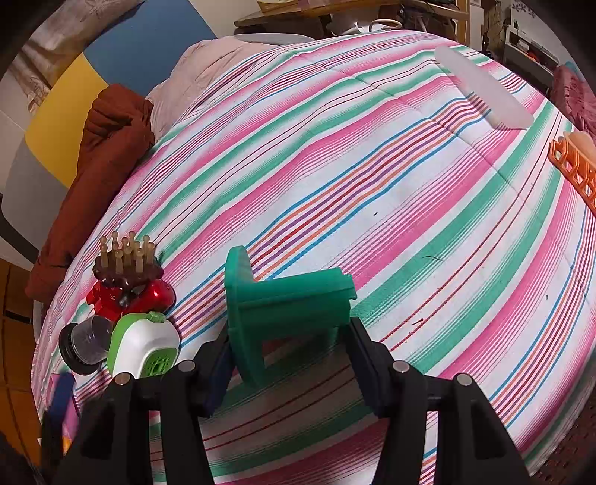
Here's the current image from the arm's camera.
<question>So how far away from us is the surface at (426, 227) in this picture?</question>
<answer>About 12.5 centimetres.</answer>
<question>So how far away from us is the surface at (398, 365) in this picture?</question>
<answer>About 7.3 centimetres.</answer>
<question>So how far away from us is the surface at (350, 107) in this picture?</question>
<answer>About 17.6 centimetres.</answer>
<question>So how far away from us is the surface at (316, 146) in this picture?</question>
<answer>About 17.0 centimetres.</answer>
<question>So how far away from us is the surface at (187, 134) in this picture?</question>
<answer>About 23.9 centimetres.</answer>
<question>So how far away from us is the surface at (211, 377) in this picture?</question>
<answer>About 7.2 centimetres.</answer>
